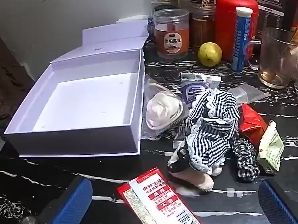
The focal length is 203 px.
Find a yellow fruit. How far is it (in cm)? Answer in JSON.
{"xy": [210, 54], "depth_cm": 41.5}
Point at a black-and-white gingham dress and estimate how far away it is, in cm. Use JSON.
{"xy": [208, 133], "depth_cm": 22.5}
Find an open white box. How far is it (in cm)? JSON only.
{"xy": [81, 107], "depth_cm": 35.9}
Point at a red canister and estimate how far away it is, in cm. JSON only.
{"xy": [230, 27], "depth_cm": 40.2}
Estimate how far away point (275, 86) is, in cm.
37.9
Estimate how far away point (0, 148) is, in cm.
58.3
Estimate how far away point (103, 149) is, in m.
0.273
